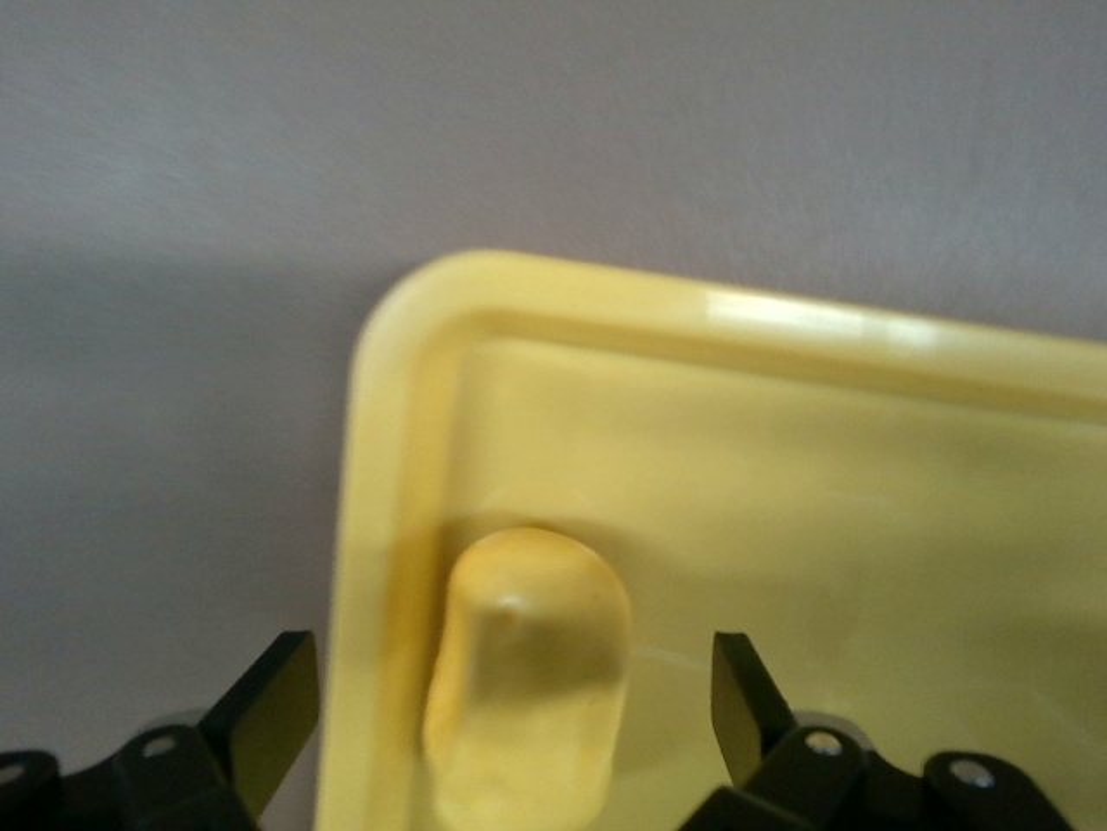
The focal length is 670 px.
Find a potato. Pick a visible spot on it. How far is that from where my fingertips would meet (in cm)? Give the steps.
Where the fingertips would meet: pixel (516, 676), depth ≈ 16.4 cm
Potato: pixel (523, 695), depth ≈ 19.2 cm
Ahead = object depth − fingertip depth = 19.2 − 16.4 = 2.8 cm
Right of the fingertips ≈ 0.0 cm
Down from the fingertips ≈ 1.6 cm
Distance = √(ahead² + right² + down²) = √(2.8² + 0.0² + 1.6²) = 3.2 cm
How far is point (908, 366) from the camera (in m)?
0.189
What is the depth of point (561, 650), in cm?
19.1
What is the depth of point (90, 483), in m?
0.210
